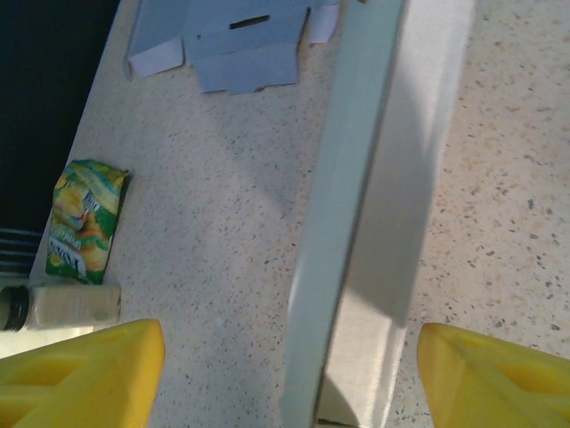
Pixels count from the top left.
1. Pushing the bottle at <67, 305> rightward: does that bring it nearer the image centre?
Yes
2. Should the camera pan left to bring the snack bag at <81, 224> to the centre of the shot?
Yes
